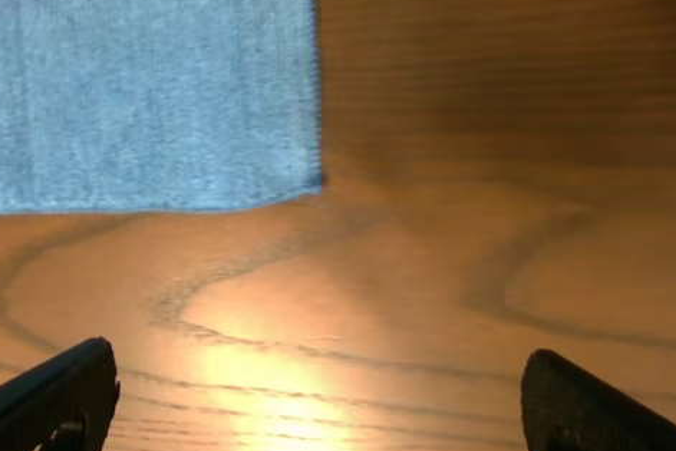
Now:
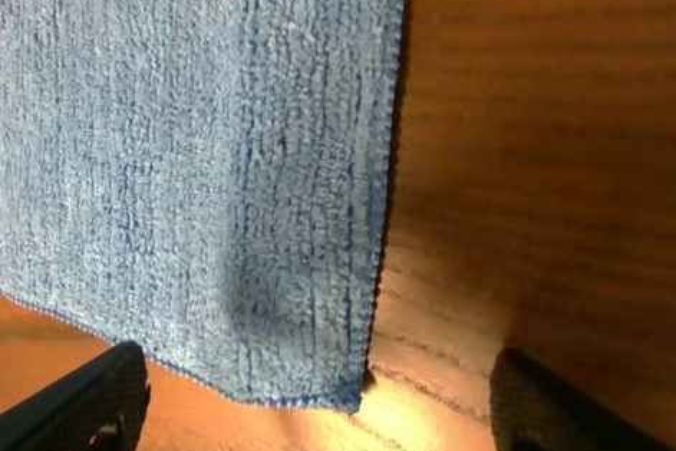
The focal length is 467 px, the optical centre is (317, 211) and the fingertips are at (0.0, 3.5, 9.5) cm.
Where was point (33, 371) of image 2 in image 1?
[76, 272]
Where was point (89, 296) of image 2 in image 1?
[126, 185]
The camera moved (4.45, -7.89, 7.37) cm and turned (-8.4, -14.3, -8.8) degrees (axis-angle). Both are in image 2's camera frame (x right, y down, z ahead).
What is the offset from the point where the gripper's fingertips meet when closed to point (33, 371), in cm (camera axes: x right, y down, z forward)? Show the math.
In image 1: (76, 272)
Lens distortion: small
Without the rotation = (76, 272) rotated by (8.4, 14.3, 8.8) degrees = (209, 175)
Parallax in y = 175 - 371 = -196 px
Pixels from centre = 175 - 211 = -36 px
Depth = (focal length * move down - pixels from centre * move ahead) / parallax = (467 * (-7.89) - (-36) * 7.37) / (-196) = (-3684.63 - (-265.32)) / (-196) = -3419.31 / (-196) = 17.4 cm
Right of the camera = (x - centre x) * depth / focal length = (33 - 317) * 17.4 / 467 = -10.6 cm
Down from the camera = (y - centre y) * depth / focal length = (371 - 211) * 17.4 / 467 = 6.0 cm
Offset = (right, down, depth) - fingertips = (-10.6, 6.0, 17.4) - (0.0, 3.5, 9.5) = (-10.6, 2.5, 7.9) cm
Is that point where the fingertips would close? no
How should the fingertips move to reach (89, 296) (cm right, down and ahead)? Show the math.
In image 1: (126, 185)
Lens distortion: small
Without the rotation = (126, 185) rotated by (8.4, 14.3, 8.8) degrees = (260, 100)
Parallax in y = 100 - 296 = -196 px
Pixels from centre = 100 - 211 = -111 px
Depth = (focal length * move down - pixels from centre * move ahead) / parallax = (467 * (-7.89) - (-111) * 7.37) / (-196) = (-3684.63 - (-818.07)) / (-196) = -2866.56 / (-196) = 14.6 cm
Right of the camera = (x - centre x) * depth / focal length = (89 - 317) * 14.6 / 467 = -7.1 cm
Down from the camera = (y - centre y) * depth / focal length = (296 - 211) * 14.6 / 467 = 2.7 cm
Offset = (right, down, depth) - fingertips = (-7.1, 2.7, 14.6) - (0.0, 3.5, 9.5) = (-7.1, -0.8, 5.1) cm
Is that point where the fingertips would close? no
